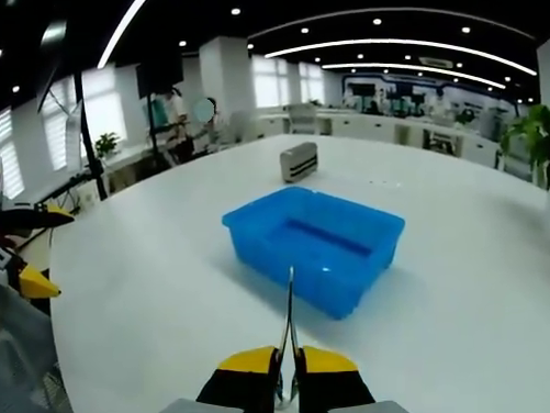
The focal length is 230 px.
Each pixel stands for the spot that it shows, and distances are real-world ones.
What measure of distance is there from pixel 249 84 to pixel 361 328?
4.753 m

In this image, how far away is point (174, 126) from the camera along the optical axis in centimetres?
169.8

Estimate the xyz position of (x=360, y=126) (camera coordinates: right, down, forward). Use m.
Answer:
(0.968, -0.945, 2.453)

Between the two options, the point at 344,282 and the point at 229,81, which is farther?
the point at 229,81

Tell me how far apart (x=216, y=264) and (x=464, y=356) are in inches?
11.02

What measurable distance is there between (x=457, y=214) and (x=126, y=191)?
0.859 meters

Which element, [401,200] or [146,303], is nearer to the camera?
[146,303]

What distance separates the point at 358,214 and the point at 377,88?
5.906m

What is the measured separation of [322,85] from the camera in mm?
5841

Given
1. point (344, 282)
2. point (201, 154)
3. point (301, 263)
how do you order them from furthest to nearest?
point (201, 154), point (301, 263), point (344, 282)

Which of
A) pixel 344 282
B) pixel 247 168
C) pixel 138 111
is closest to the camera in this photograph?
pixel 344 282

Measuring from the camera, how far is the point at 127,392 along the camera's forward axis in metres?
0.114

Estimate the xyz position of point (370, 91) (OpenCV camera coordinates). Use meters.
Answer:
(2.203, -2.810, 4.731)

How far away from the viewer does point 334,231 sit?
286mm

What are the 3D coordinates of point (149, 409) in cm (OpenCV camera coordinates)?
(-9.9, 14.7, 10.4)

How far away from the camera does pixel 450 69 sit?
3502mm

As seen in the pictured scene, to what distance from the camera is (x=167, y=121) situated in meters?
1.635

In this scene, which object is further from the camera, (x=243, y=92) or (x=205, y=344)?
(x=243, y=92)

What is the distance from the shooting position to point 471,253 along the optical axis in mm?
223

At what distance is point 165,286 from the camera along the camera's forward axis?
23.7 centimetres

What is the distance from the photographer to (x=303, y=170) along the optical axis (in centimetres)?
51.0

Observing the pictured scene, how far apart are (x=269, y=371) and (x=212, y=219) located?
32.9 cm

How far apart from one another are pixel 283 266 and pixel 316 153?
15.11 inches
